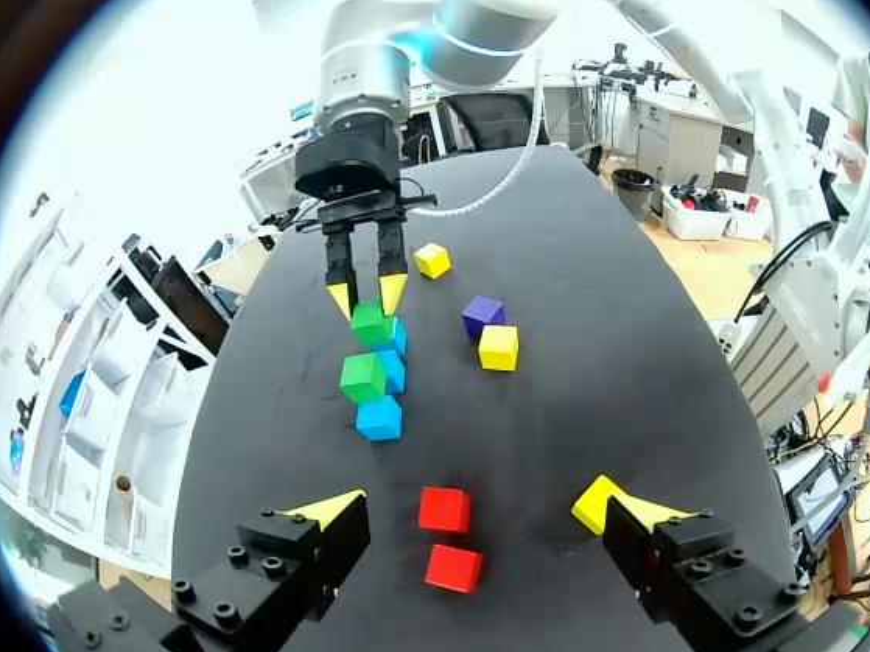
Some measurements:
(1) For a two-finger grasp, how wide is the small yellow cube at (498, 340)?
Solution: I'd estimate 34 mm.
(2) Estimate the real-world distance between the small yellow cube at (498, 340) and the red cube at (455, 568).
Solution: The distance is about 192 mm.
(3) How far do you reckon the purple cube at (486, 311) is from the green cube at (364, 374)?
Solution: They're about 129 mm apart.
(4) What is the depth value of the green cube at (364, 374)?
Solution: Looks like 255 mm.
